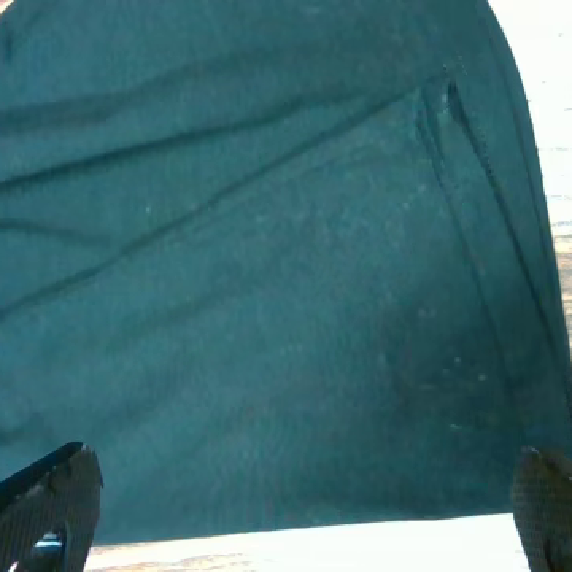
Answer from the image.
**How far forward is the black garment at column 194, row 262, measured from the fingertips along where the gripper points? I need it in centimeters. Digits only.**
15.3

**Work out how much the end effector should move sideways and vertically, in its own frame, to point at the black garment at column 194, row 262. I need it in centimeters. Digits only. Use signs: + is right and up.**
[-5.3, -2.1]

